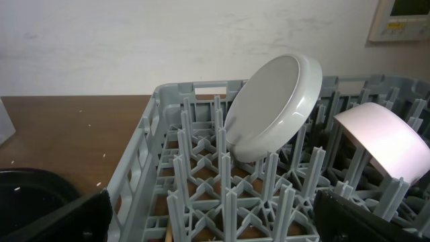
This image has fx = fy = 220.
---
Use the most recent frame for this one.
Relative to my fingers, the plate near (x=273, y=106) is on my right.
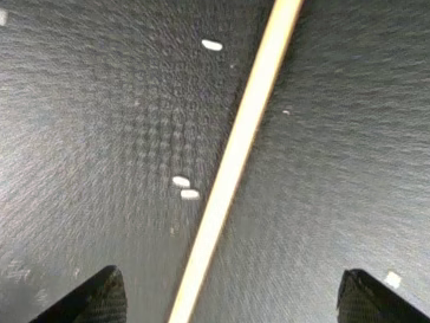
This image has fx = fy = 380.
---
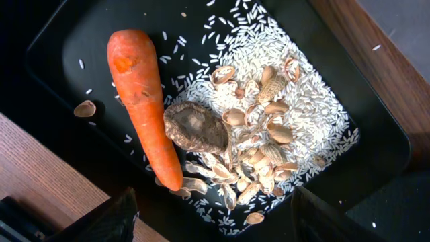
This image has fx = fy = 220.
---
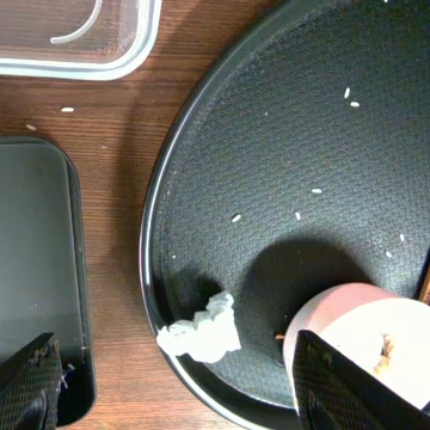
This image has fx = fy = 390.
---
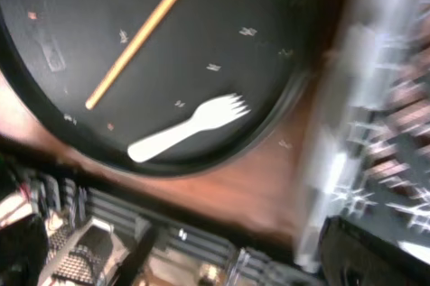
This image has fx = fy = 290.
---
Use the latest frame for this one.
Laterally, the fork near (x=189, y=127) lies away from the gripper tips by 0.4 cm to the right.
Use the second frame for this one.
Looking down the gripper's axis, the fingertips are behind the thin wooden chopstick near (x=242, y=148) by 5.9 cm.
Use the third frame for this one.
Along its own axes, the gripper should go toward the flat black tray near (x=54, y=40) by 12.2 cm to the left and 5.5 cm up.
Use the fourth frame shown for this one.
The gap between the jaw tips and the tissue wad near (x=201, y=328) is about 16.8 cm.
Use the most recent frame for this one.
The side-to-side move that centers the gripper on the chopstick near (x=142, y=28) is 4.3 cm to the left.
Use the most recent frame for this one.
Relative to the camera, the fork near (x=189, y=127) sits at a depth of 32.1 cm.
